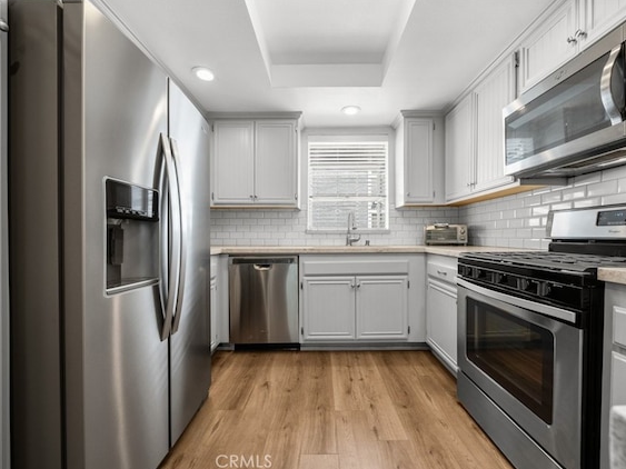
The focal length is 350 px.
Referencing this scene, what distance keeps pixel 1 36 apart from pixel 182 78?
1800 millimetres

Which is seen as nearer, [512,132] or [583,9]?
[583,9]

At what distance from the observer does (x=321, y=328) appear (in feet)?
9.97

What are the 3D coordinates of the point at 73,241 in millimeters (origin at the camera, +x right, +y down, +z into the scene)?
(-706, 21, 1072)

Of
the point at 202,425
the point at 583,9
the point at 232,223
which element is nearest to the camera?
the point at 583,9

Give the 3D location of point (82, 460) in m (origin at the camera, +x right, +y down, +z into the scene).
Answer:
(-0.69, 0.68, 1.08)

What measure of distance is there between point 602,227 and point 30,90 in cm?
232

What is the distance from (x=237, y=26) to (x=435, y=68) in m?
1.39

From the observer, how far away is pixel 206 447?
1.72m

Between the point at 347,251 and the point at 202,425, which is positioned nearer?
the point at 202,425

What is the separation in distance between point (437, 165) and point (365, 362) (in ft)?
6.38

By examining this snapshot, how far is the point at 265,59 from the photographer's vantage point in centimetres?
252

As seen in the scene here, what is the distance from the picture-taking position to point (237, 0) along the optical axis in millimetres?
1846

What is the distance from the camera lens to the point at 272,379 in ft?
8.15

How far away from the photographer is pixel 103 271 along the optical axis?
45.2 inches

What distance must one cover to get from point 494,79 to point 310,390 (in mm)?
2448

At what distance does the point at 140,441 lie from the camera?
1.36 meters

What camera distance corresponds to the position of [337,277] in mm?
3040

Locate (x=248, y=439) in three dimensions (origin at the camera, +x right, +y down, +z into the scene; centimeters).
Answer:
(-32, 102, 177)

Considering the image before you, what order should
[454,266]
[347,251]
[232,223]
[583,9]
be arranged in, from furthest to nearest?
[232,223] → [347,251] → [454,266] → [583,9]

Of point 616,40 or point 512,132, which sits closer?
point 616,40

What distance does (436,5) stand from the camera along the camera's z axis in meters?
1.83

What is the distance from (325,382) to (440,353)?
927 mm
